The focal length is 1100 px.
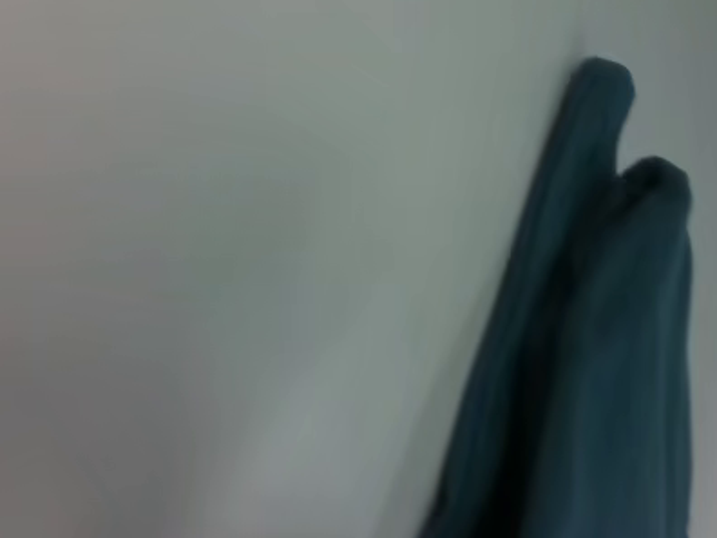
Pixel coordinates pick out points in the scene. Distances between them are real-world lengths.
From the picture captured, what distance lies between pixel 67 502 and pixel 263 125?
0.213 ft

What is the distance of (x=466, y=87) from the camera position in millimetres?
250

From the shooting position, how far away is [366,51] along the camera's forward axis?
20.2 centimetres

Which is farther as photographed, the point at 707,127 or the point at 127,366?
the point at 707,127

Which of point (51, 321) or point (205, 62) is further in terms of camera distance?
point (205, 62)

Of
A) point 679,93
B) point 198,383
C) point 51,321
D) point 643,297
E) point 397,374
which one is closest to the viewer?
point 51,321

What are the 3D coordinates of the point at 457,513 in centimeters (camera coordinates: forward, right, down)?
(23.7, 2.1, 5.2)

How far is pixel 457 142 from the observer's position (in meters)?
0.25

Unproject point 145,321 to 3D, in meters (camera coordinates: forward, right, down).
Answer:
(0.142, -0.027, 0.007)

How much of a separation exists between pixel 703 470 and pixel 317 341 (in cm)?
49.4

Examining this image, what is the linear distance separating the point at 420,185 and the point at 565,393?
0.07 m

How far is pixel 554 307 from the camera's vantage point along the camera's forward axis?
288 millimetres

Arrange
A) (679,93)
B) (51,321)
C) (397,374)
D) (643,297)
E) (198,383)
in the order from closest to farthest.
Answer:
(51,321), (198,383), (397,374), (643,297), (679,93)

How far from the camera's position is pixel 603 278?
0.952 ft

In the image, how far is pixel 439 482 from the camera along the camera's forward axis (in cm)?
23.9

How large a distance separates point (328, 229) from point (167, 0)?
56 millimetres

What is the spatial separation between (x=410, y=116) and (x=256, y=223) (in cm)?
6.5

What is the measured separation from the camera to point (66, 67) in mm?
128

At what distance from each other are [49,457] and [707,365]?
560 millimetres

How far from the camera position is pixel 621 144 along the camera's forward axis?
40.2 centimetres

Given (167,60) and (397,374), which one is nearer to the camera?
(167,60)

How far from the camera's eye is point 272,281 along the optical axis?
0.17 metres

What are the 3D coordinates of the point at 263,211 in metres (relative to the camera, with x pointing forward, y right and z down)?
(0.169, -0.015, -0.009)
